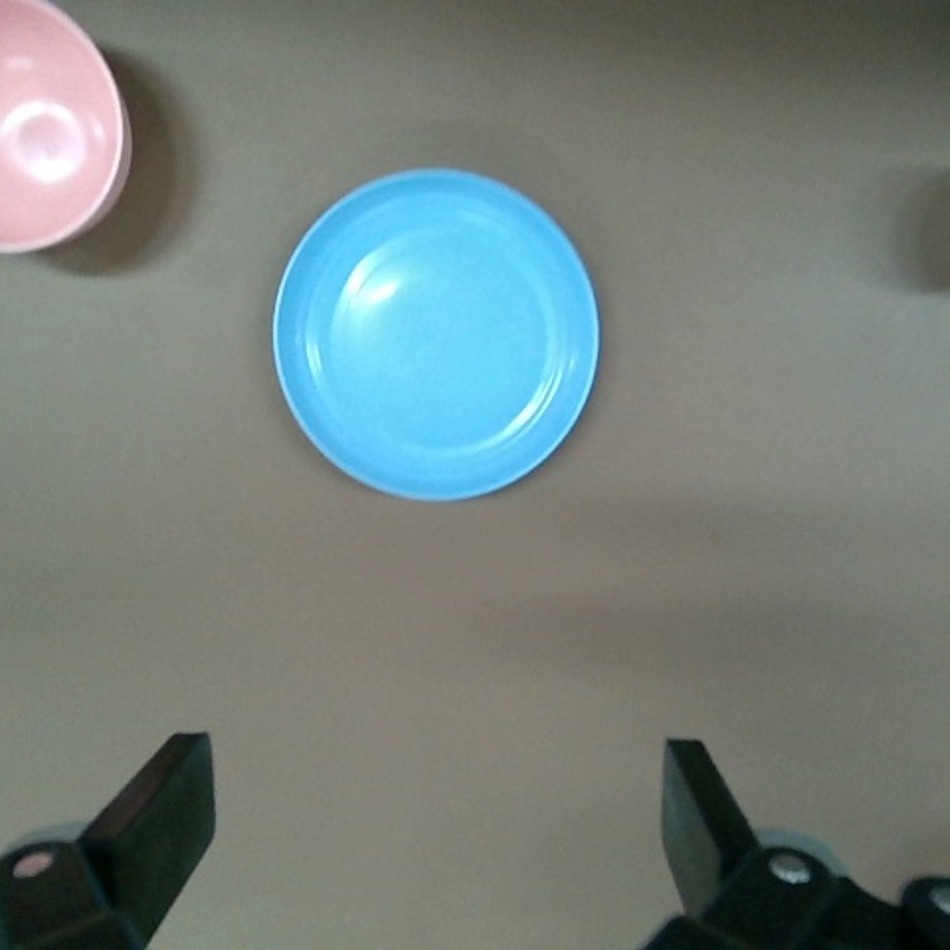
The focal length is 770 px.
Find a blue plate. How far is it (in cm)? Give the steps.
Pixel: (436, 305)
Edges: (436, 171), (436, 499)
Span in pixels = 499 - 171 = 328 px
Real span ≈ 20.0 cm
Distance = focal length × real span / span in pixels = 770 × 20.0 / 328 = 47.0 cm
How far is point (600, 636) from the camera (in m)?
0.53
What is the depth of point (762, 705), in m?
0.54
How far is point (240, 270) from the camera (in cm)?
47.9
